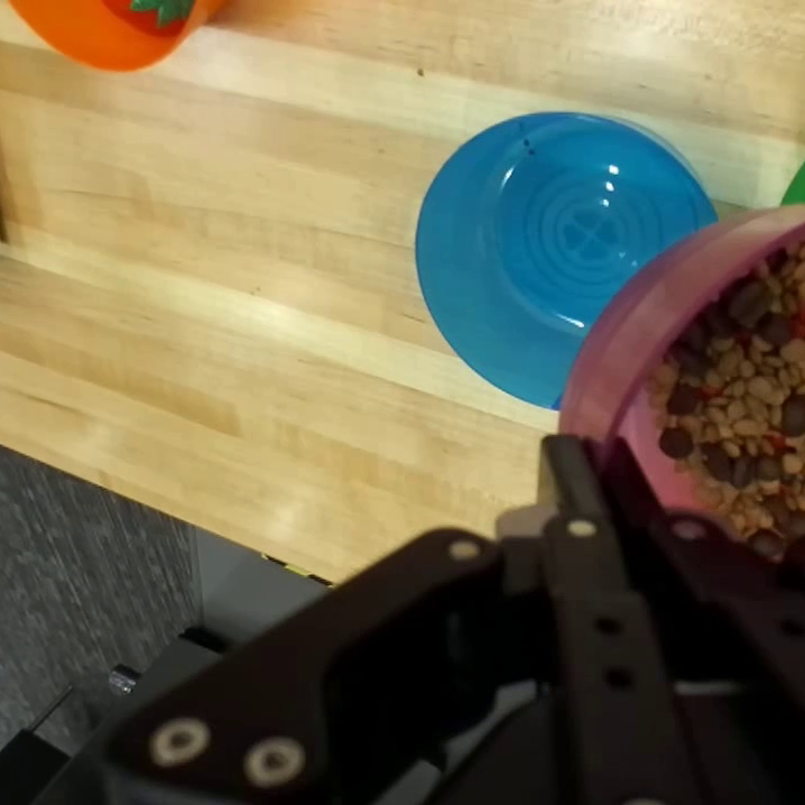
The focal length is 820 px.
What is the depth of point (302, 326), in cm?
43.4
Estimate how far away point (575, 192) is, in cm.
33.2
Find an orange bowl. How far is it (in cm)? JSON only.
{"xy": [109, 35], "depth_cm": 34.2}
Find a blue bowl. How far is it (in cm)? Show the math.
Location: (562, 197)
Edge pixels: (450, 345), (635, 127)
Span in the image = √((635 − 450)² + (345 − 127)²) = 286 px
Physical span ≈ 11.2 cm
Distance = focal length × physical span ÷ span in the image = 820 × 11.2 ÷ 286 = 32.1 cm
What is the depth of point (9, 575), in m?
2.948
